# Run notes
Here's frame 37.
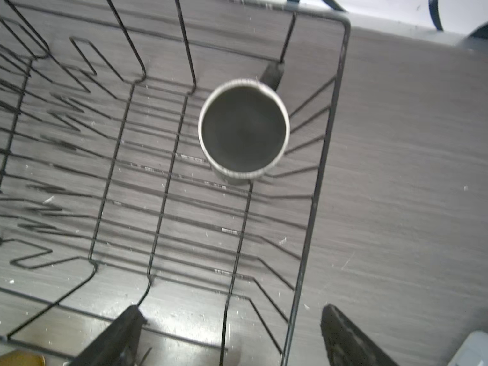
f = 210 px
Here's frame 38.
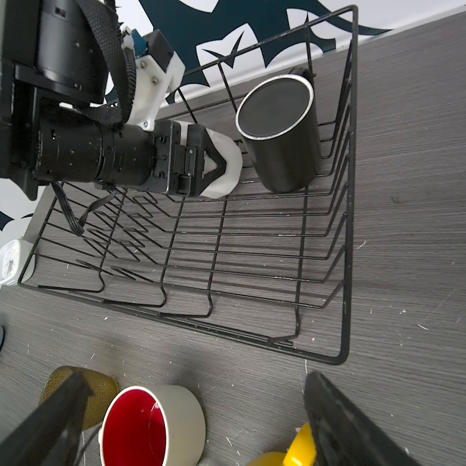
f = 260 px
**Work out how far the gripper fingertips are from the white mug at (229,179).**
27.6 cm

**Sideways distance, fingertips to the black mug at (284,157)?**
9.8 cm to the right

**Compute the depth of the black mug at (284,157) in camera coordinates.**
28.0 cm

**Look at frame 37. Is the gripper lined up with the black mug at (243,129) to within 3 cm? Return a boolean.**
false

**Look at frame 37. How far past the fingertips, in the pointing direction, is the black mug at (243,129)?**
13.0 cm

